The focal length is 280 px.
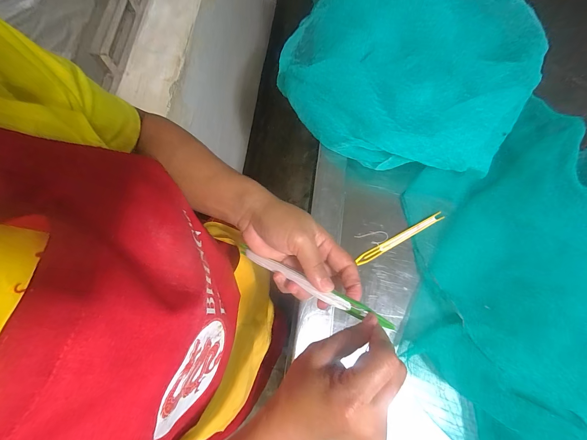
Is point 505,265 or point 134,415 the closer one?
point 134,415

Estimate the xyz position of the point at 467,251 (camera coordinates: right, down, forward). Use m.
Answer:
(0.281, 0.050, 0.452)

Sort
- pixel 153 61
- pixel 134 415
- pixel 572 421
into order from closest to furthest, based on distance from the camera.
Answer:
pixel 134 415 → pixel 572 421 → pixel 153 61

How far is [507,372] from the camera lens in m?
0.374

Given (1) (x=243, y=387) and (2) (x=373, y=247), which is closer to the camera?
(1) (x=243, y=387)

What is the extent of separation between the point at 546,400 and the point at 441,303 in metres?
0.157

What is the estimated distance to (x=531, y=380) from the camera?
367 mm

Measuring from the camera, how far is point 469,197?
1.570 feet

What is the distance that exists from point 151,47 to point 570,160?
80.6 centimetres

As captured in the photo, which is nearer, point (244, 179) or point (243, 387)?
point (244, 179)

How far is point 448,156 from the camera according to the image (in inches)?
16.52

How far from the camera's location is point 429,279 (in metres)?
0.446

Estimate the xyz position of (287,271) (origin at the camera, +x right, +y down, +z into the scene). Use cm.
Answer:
(-0.6, 5.3, 28.5)

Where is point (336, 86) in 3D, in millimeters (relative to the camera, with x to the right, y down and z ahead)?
(71, -218, 458)

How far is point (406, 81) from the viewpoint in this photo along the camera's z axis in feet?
1.496

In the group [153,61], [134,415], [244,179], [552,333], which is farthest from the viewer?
[153,61]

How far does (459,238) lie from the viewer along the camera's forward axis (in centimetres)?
46.2

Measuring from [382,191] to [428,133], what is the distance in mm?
118

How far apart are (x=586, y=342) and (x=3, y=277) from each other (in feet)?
1.999

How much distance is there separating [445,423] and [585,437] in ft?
0.497

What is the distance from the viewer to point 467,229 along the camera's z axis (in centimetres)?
46.4

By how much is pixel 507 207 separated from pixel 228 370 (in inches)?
19.27

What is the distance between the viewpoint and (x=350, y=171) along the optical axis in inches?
19.71
